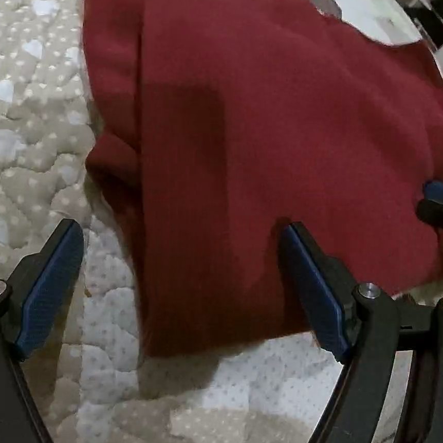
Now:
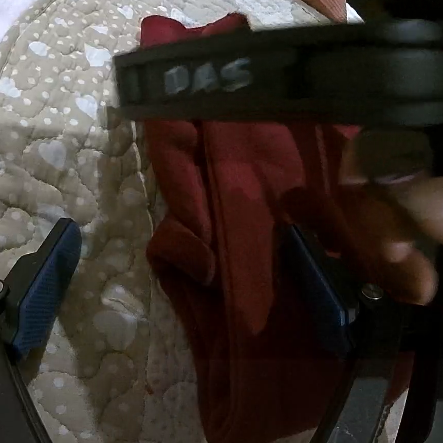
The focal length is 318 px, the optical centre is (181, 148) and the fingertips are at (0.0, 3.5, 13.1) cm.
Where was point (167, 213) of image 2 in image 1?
[105, 128]
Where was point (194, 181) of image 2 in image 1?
[123, 95]
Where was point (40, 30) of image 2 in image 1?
out of view
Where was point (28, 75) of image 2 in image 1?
out of view
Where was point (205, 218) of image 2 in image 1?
[132, 128]
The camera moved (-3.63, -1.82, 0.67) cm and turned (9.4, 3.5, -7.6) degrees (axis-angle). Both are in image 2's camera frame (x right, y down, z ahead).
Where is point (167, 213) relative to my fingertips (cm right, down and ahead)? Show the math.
Match in image 1: (105, 128)
Lens distortion: small
Corrected for the turn = (105, 128) rotated by (-9.4, -3.5, 7.6) degrees = (84, 169)
Disparity in x = 84 − 167 = -83 px
Pixels from centre = 84 − 181 = -97 px
Depth = (focal length × move right − pixels from centre × move ahead) ÷ disparity = (318 × (-3.63) − (-97) × 0.67) ÷ (-83) = (-1154.34 − (-64.99)) ÷ (-83) = -1089.35 ÷ (-83) = 13.1 cm
Right of the camera = (x − centre x) × depth ÷ focal length = (167 − 181) × 13.1 ÷ 318 = -0.6 cm
Down from the camera = (y − centre y) × depth ÷ focal length = (213 − 148) × 13.1 ÷ 318 = 2.7 cm
From the fingertips = (right, down, depth) − fingertips = (-0.6, 2.7, 13.1) − (0.0, 3.5, 13.1) = (-0.6, -0.8, 0.0) cm
Between the fingers? yes
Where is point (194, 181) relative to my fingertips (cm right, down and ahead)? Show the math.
Match in image 1: (123, 95)
Lens distortion: small
Corrected for the turn = (123, 95) rotated by (-9.4, -3.5, 7.6) degrees = (108, 139)
Disparity in x = 108 − 194 = -86 px
Pixels from centre = 108 − 181 = -73 px
Depth = (focal length × move right − pixels from centre × move ahead) ÷ disparity = (318 × (-3.63) − (-73) × 0.67) ÷ (-86) = (-1154.34 − (-48.91)) ÷ (-86) = -1105.43 ÷ (-86) = 12.9 cm
Right of the camera = (x − centre x) × depth ÷ focal length = (194 − 181) × 12.9 ÷ 318 = 0.5 cm
Down from the camera = (y − centre y) × depth ÷ focal length = (181 − 148) × 12.9 ÷ 318 = 1.3 cm
From the fingertips = (right, down, depth) − fingertips = (0.5, 1.3, 12.9) − (0.0, 3.5, 13.1) = (0.5, -2.2, -0.2) cm
Between the fingers? no
